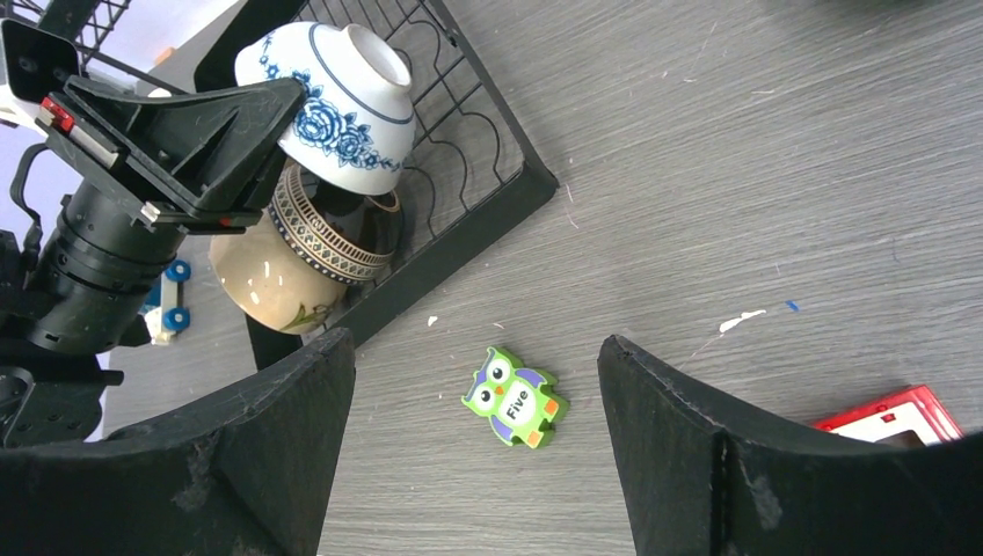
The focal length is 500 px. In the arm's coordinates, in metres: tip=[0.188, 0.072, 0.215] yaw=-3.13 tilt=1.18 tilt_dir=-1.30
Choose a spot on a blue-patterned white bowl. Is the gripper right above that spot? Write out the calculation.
Blue-patterned white bowl: at (346, 139)
Where the gripper would land: (653, 374)
Offset right in the picture ~ -0.114 m
Offset up in the picture ~ 0.123 m
Picture right, in the arm's axes = (cos(yaw), sin(yaw)) = (cos(-3.13), sin(-3.13)) = (-1.000, -0.012)
Picture up, in the arm's axes = (-sin(yaw), cos(yaw)) = (0.012, -1.000)
Move = offset right * picture right + offset up * picture up = -0.114 * (-1.000, -0.012) + 0.123 * (0.012, -1.000) = (0.115, -0.122) m
Goal = tip + move = (0.188, 0.072) + (0.115, -0.122) = (0.303, -0.050) m
Length of the move = sqrt(0.115**2 + (-0.122)**2) = 0.168 m
Lined up (within 0.02 m)? 0.168 >= 0.02, so no
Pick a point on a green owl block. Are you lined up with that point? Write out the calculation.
Green owl block: at (510, 396)
Where the gripper would land: (653, 374)
Offset right in the picture ~ -0.094 m
Offset up in the picture ~ -0.013 m
Picture right, in the arm's axes = (cos(yaw), sin(yaw)) = (cos(-3.13), sin(-3.13)) = (-1.000, -0.012)
Picture up, in the arm's axes = (-sin(yaw), cos(yaw)) = (0.012, -1.000)
Move = offset right * picture right + offset up * picture up = -0.094 * (-1.000, -0.012) + (-0.013) * (0.012, -1.000) = (0.094, 0.014) m
Goal = tip + move = (0.188, 0.072) + (0.094, 0.014) = (0.282, 0.086) m
Length of the move = sqrt(0.094**2 + 0.014**2) = 0.095 m
Lined up (within 0.02 m)? 0.095 >= 0.02, so no
